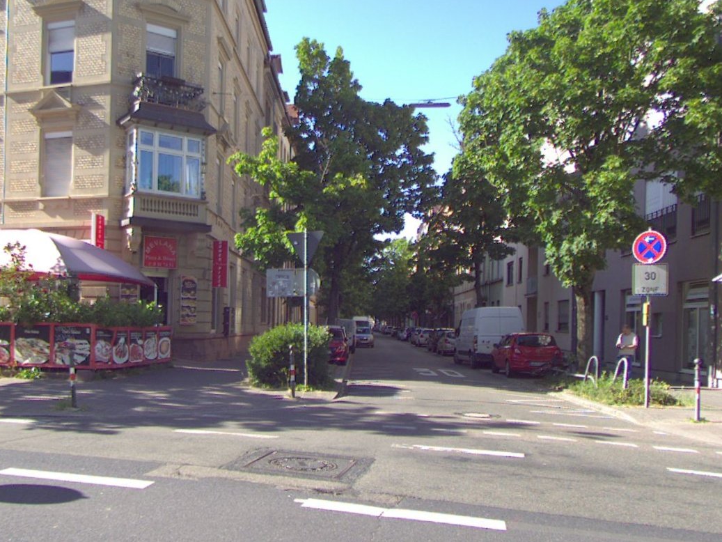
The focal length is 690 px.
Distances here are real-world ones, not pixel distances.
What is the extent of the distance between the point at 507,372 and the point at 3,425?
63.6 feet

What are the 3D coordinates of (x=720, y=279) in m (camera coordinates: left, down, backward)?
(-9.40, 0.28, -20.43)

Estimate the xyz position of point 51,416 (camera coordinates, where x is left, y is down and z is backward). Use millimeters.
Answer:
(4616, 2078, -9671)

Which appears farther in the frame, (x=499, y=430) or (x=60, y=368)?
(x=60, y=368)

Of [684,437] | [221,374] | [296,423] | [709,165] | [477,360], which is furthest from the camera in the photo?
[477,360]

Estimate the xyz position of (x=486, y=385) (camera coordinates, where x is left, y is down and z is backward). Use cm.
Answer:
(-315, 287, -1852)

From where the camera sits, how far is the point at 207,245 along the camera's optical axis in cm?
2338

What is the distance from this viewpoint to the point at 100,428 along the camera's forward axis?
861cm

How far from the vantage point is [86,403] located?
420 inches

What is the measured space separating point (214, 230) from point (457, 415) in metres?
14.6

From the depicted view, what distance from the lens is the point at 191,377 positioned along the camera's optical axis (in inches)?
634

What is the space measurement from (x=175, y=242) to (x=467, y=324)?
14188 millimetres

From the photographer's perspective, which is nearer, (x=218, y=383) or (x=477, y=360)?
(x=218, y=383)

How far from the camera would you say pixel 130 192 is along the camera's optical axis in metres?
21.0

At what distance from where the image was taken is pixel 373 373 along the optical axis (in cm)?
2217

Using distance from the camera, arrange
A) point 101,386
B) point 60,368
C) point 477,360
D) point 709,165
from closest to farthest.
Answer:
point 101,386
point 60,368
point 709,165
point 477,360

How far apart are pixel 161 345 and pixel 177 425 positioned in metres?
10.2

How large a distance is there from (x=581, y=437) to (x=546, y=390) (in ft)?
28.5

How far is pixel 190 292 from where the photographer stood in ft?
74.6

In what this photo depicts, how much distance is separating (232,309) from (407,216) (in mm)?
16610

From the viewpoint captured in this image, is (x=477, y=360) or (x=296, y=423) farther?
(x=477, y=360)

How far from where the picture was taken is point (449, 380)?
1966cm

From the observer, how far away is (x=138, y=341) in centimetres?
1732
